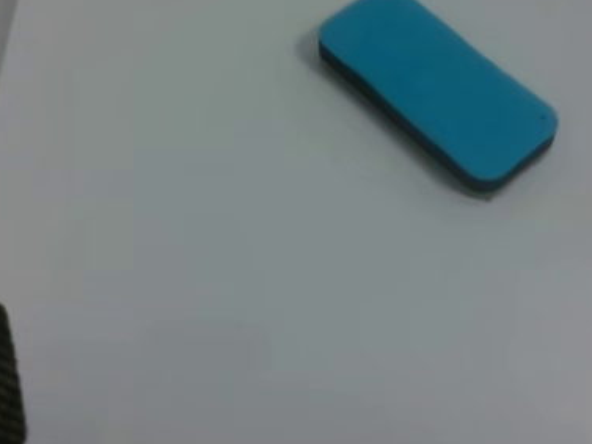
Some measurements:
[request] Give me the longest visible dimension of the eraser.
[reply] approximately 10.5 cm
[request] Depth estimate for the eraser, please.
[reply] approximately 38.7 cm
